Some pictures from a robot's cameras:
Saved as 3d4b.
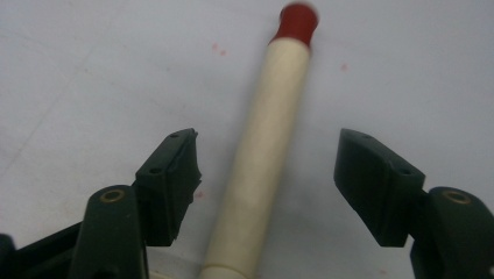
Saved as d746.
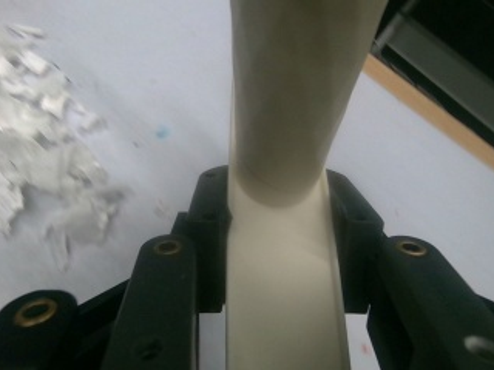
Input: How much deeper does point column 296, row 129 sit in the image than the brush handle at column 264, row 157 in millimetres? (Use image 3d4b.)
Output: 21
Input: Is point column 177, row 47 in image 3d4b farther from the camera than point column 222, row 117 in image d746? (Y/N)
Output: N
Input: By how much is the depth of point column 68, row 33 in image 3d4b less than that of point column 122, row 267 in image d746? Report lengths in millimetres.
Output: 52
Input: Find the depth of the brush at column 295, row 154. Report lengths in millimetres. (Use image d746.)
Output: 82
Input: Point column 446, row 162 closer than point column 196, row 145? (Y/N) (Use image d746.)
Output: N
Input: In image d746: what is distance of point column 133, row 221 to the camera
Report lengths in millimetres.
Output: 204
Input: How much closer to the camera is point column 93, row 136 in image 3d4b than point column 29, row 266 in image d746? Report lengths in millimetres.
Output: 53
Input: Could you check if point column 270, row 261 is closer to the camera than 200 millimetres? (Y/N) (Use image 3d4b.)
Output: Y
